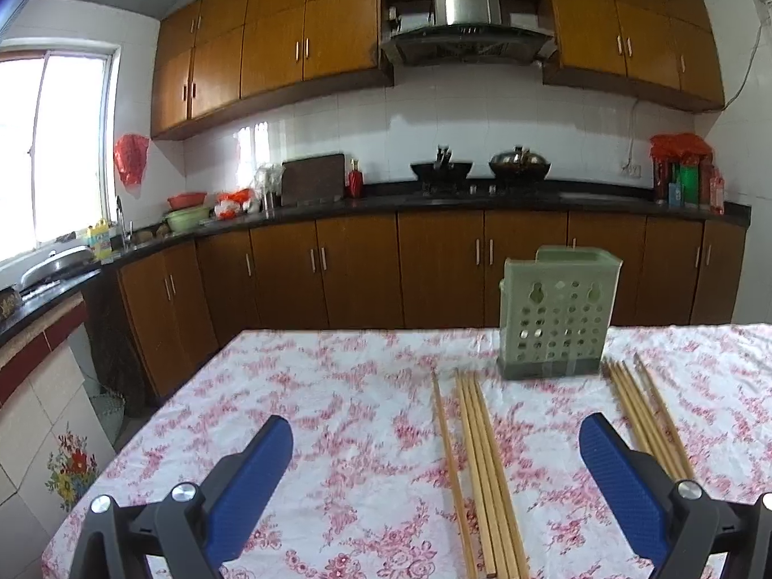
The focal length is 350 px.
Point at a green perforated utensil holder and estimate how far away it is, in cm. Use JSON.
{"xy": [557, 297], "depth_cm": 35.2}
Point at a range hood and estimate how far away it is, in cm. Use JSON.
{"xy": [466, 29], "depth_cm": 117.1}
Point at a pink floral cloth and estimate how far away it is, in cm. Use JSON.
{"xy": [350, 572], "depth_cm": 17.9}
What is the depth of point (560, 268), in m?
0.335
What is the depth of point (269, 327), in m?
1.666
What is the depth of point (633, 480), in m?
0.075
